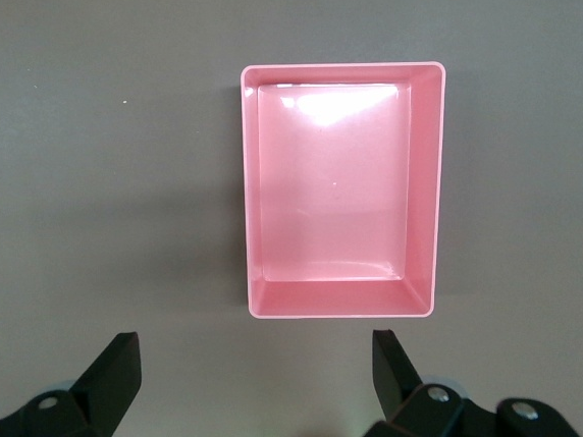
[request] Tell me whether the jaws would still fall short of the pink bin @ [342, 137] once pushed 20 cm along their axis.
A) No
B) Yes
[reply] B
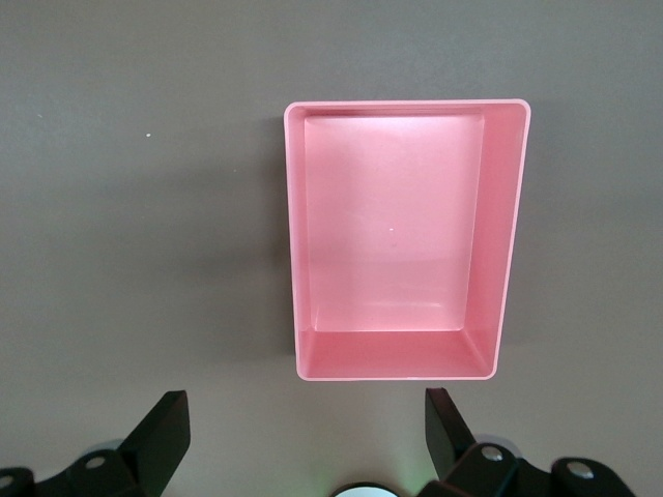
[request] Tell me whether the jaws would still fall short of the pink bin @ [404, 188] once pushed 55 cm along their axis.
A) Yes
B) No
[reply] B
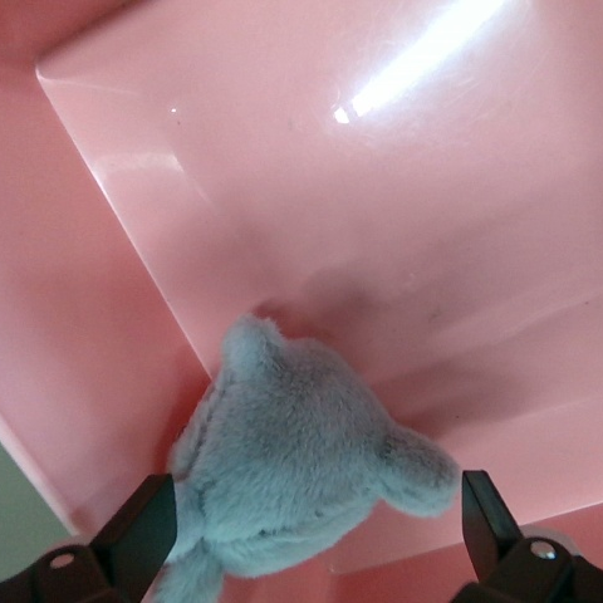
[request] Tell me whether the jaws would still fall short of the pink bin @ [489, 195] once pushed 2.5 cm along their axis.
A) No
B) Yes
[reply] B
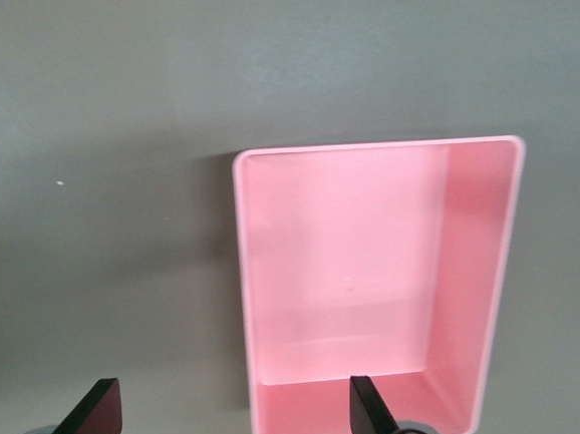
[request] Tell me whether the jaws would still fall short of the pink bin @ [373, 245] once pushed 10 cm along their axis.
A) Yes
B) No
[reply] A
